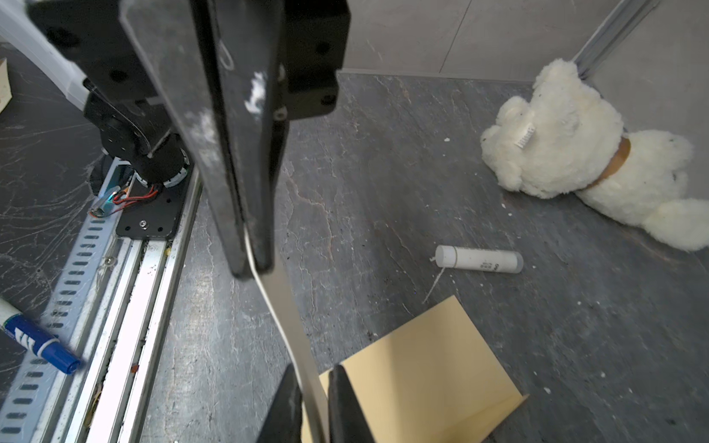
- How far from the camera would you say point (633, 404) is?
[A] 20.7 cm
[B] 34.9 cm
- B
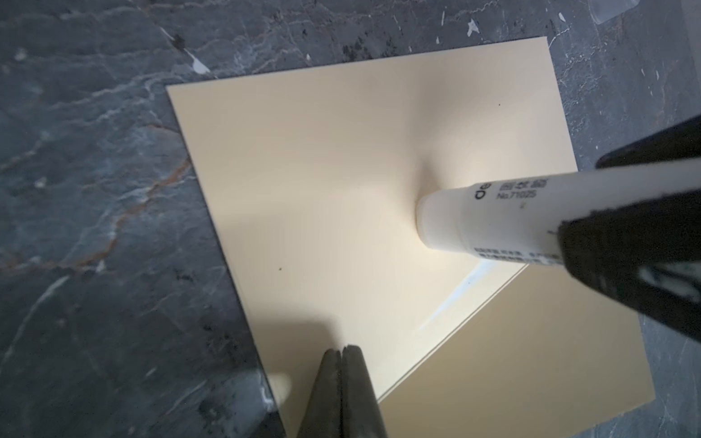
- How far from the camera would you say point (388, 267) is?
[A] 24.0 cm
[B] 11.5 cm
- B
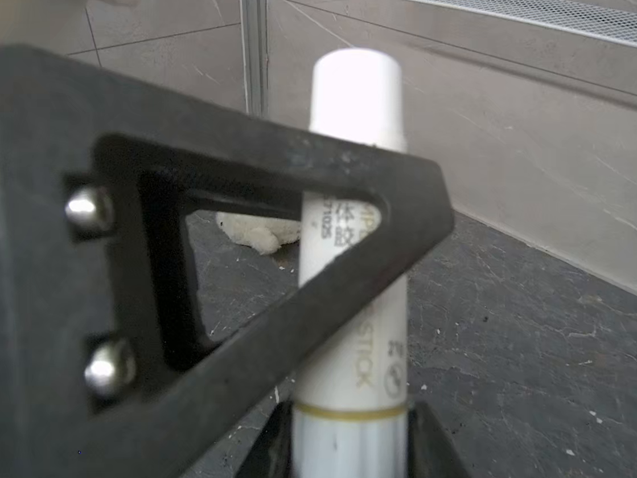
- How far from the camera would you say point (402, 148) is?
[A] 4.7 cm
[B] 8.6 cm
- B
